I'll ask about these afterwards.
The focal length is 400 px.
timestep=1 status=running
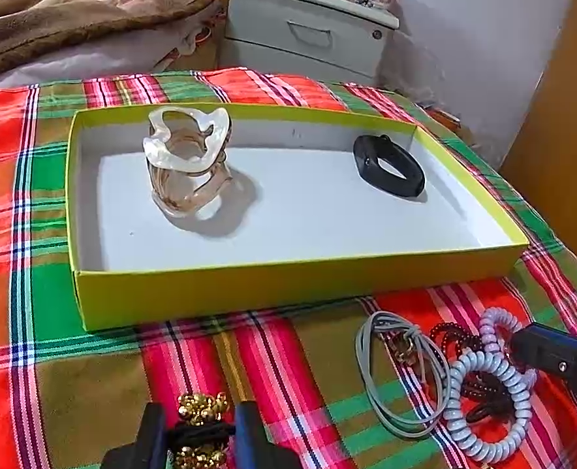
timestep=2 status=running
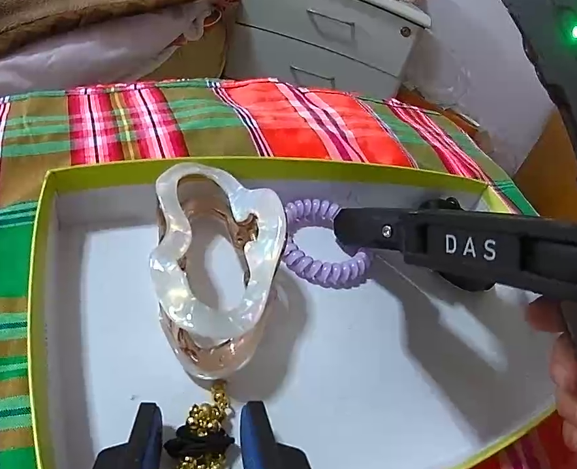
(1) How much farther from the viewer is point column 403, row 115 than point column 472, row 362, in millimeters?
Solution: 207 mm.
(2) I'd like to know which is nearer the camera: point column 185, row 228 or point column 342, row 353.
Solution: Point column 185, row 228.
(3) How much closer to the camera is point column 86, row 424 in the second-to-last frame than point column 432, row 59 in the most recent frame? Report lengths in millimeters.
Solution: 989 mm.
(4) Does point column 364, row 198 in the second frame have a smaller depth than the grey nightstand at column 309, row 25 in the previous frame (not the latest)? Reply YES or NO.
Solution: YES.
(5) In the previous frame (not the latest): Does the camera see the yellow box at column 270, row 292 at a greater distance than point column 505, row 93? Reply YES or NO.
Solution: NO.
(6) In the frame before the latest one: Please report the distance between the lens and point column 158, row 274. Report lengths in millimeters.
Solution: 137 mm.
